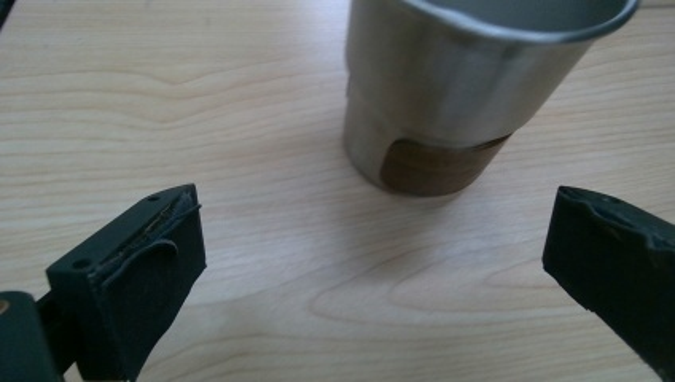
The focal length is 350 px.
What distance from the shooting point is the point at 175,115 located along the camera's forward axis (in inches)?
6.62

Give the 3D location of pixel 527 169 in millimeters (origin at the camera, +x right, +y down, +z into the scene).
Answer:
(92, -11, 167)

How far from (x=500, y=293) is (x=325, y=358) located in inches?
2.85

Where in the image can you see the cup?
[468, 88]

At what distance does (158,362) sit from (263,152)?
0.092m

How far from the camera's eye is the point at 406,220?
0.148 meters

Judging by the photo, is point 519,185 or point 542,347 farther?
point 519,185

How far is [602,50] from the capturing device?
0.712ft

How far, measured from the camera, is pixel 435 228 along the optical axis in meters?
0.148

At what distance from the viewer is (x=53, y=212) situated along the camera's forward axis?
0.140 m

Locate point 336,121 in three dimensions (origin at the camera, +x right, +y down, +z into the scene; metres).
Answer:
(-0.001, -0.035, 0.173)

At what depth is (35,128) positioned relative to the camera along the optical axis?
0.159m

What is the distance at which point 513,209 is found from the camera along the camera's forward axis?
0.509ft

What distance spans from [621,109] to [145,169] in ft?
0.819

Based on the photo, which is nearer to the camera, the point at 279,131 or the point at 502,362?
the point at 502,362

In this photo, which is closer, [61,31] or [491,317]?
[491,317]

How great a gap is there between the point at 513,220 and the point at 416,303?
0.196ft

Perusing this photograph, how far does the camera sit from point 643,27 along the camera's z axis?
23.2cm
